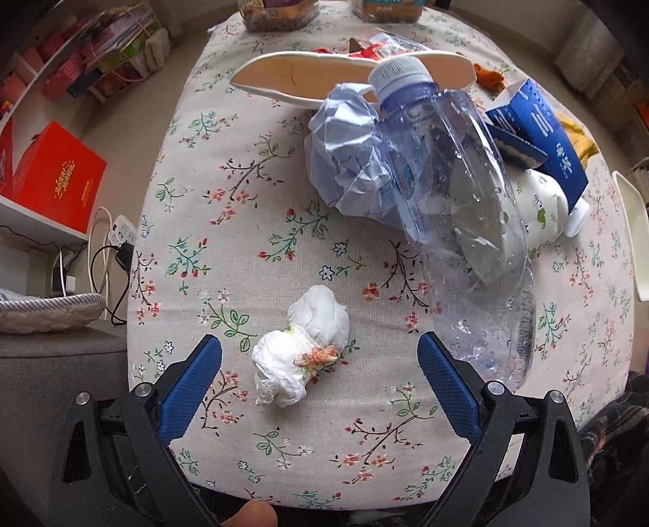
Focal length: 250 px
1. Do you know how wide the white tissue located at (287, 357) is? No need to be exact. Reply in plain English.
The breadth of the white tissue located at (287, 357) is about 0.03 meters.
2. Ranking the white tissue located at (287, 357) and the floral cloth located at (237, 235) by distance from the camera, which comes out farther? Reply in plain English.
Ranking the white tissue located at (287, 357) and the floral cloth located at (237, 235) by depth, the farther comes out as the floral cloth.
3. How far back from the lens is the power strip located at (122, 231)? No need to be exact. Reply in plain English.
From where the picture was taken, the power strip located at (122, 231) is about 0.44 meters away.
